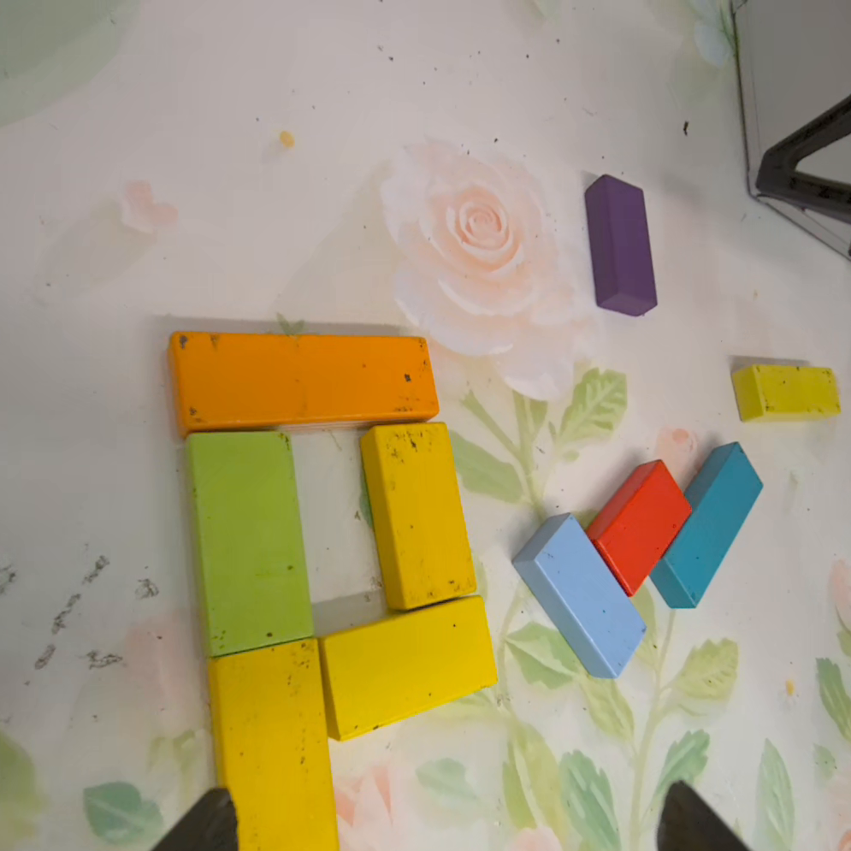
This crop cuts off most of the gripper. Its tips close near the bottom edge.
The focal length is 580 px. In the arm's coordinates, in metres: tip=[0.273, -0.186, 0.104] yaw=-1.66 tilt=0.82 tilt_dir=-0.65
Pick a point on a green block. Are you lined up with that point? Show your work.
Green block: at (247, 541)
Where the gripper would land if it went straight down: (309, 736)
Gap right in the image ≈ -0.021 m
Gap up in the image ≈ 0.052 m
Image right, in the arm's axes = (cos(yaw), sin(yaw)) = (cos(-1.66), sin(-1.66)) = (-0.089, -0.996)
Image up, in the arm's axes = (-sin(yaw), cos(yaw)) = (0.996, -0.089)
Move = gap right * image right + gap up * image up = -0.021 * (-0.089, -0.996) + 0.052 * (0.996, -0.089) = (0.054, 0.016) m
Goal = tip + move = (0.273, -0.186) + (0.054, 0.016) = (0.327, -0.170) m
Length of the move = sqrt(0.054^2 + 0.016^2) = 0.056 m
Lined up (within 0.02 m)? 0.056 >= 0.02, so no
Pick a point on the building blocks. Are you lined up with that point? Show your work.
Building blocks: at (304, 383)
Where the gripper would land if it went straight down: (309, 736)
Gap right in the image ≈ -0.006 m
Gap up in the image ≈ 0.102 m
Image right, in the arm's axes = (cos(yaw), sin(yaw)) = (cos(-1.66), sin(-1.66)) = (-0.089, -0.996)
Image up, in the arm's axes = (-sin(yaw), cos(yaw)) = (0.996, -0.089)
Move = gap right * image right + gap up * image up = -0.006 * (-0.089, -0.996) + 0.102 * (0.996, -0.089) = (0.102, -0.003) m
Goal = tip + move = (0.273, -0.186) + (0.102, -0.003) = (0.375, -0.189) m
Length of the move = sqrt(0.102^2 + (-0.003)^2) = 0.102 m
Lined up (within 0.02 m)? 0.102 >= 0.02, so no
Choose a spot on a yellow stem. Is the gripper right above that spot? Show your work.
Yellow stem: at (279, 826)
Where the gripper would land if it went straight down: (309, 736)
Gap right in the image ≈ -0.008 m
Gap up in the image ≈ -0.022 m
Image right, in the arm's axes = (cos(yaw), sin(yaw)) = (cos(-1.66), sin(-1.66)) = (-0.089, -0.996)
Image up, in the arm's axes = (-sin(yaw), cos(yaw)) = (0.996, -0.089)
Move = gap right * image right + gap up * image up = -0.008 * (-0.089, -0.996) + (-0.022) * (0.996, -0.089) = (-0.021, 0.010) m
Goal = tip + move = (0.273, -0.186) + (-0.021, 0.010) = (0.252, -0.176) m
Length of the move = sqrt((-0.021)^2 + 0.010^2) = 0.023 m
Lined up (within 0.02 m)? 0.023 >= 0.02, so no
